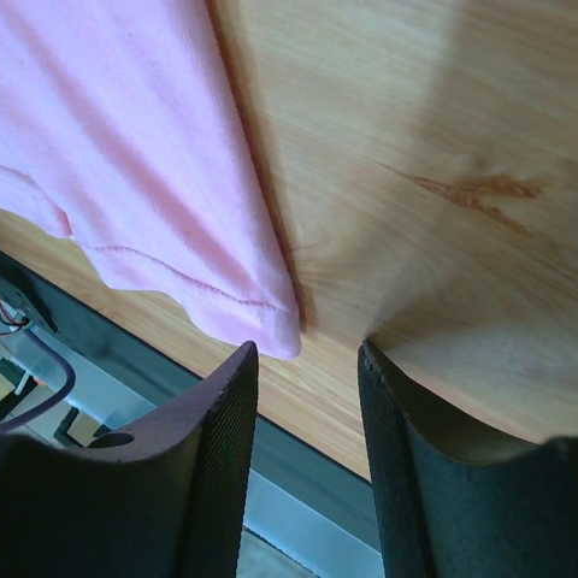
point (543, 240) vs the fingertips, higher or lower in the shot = higher
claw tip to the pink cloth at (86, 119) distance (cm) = 9.3
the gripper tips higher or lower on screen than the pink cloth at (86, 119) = lower
